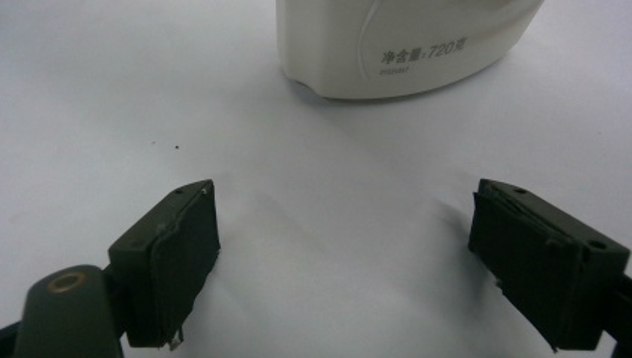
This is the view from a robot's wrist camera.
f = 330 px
Q1. Find the distance between the spot at column 233, row 240 and the camera. Round it.
A1. Maybe 4 inches.

Q2. Find the distance between the spot at column 191, row 205 and the camera. Round it.
A2. Maybe 3 inches.

Q3. Find the distance between the spot at column 419, row 124 and the camera. Round it.
A3. Maybe 5 inches.

Q4. Find the distance between the spot at column 303, row 158 and the camera. Round it.
A4. Maybe 5 inches.

Q5. Find the distance between the spot at column 534, row 266 and the camera. Round it.
A5. Maybe 3 inches.

Q6. Find the distance between the spot at column 315, row 328 and the camera. Round it.
A6. Maybe 4 inches.

Q7. What is the distance between the spot at column 419, row 124 and the spot at column 315, row 328, measured point to point? Round it.
A7. ~3 inches

Q8. Tell me the distance from the viewpoint to the spot at column 267, row 33. Round it.
A8. Roughly 6 inches.

